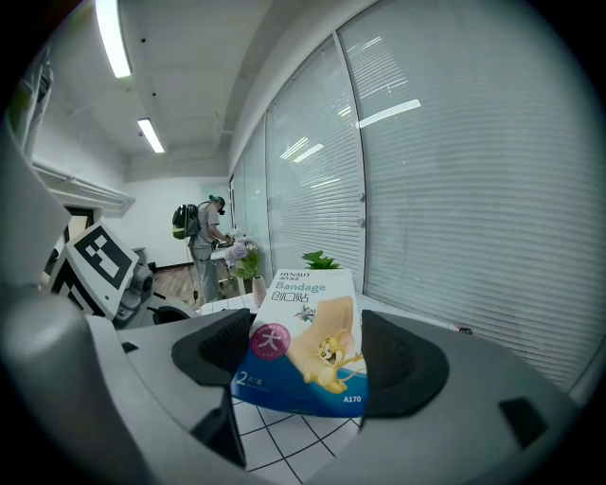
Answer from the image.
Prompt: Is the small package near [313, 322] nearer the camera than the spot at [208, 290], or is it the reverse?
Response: the small package near [313, 322]

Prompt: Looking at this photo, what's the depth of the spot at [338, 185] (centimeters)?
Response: 67.4 cm

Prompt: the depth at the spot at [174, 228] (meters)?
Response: 1.359 m

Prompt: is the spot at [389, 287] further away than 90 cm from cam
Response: nope

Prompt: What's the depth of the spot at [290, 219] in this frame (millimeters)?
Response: 1111 mm

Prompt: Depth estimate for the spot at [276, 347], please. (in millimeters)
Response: 83 mm

